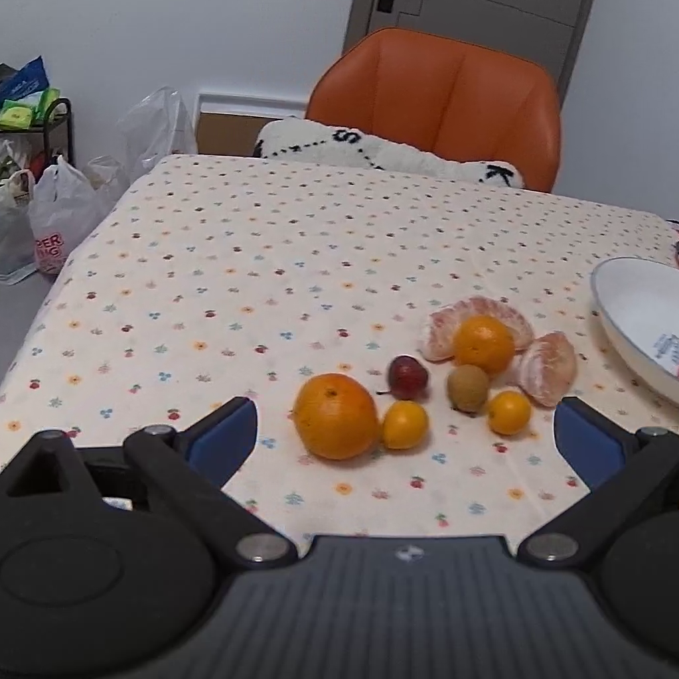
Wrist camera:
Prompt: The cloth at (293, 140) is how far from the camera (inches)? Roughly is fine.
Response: around 32in

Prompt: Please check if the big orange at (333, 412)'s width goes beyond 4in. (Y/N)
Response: N

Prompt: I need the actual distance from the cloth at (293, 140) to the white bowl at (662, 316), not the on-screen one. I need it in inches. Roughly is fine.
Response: around 26in

